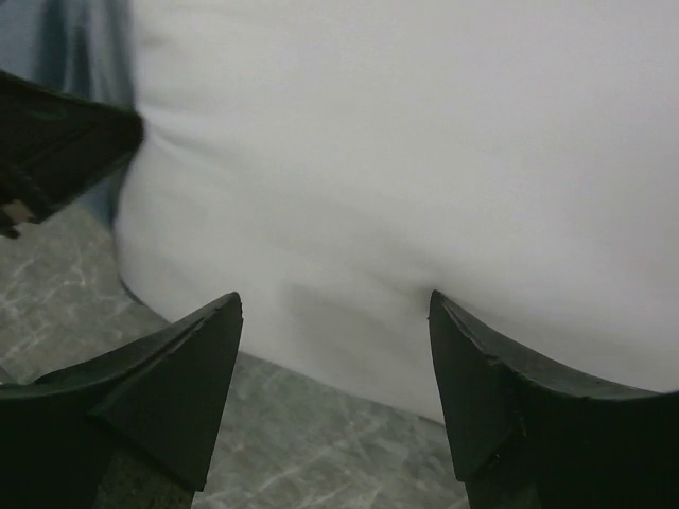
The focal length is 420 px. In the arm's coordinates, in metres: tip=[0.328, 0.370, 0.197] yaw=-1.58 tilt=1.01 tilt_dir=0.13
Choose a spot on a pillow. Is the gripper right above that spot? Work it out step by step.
Pillow: at (347, 158)
Spot straight below the gripper: (396, 304)
Gap right in the image ≈ 0.001 m
Gap up in the image ≈ 0.059 m
Image right, in the arm's axes = (cos(yaw), sin(yaw)) = (cos(-1.58), sin(-1.58)) = (-0.009, -1.000)
Image up, in the arm's axes = (-sin(yaw), cos(yaw)) = (1.000, -0.009)
Move = gap right × image right + gap up × image up = 0.001 × (-0.009, -1.000) + 0.059 × (1.000, -0.009) = (0.059, -0.002) m
Goal = tip + move = (0.328, 0.370) + (0.059, -0.002) = (0.387, 0.368) m
Length of the move = √(0.059² + (-0.002)²) = 0.059 m
Lined up (within 0.02 m)? 0.059 ≥ 0.02, so no
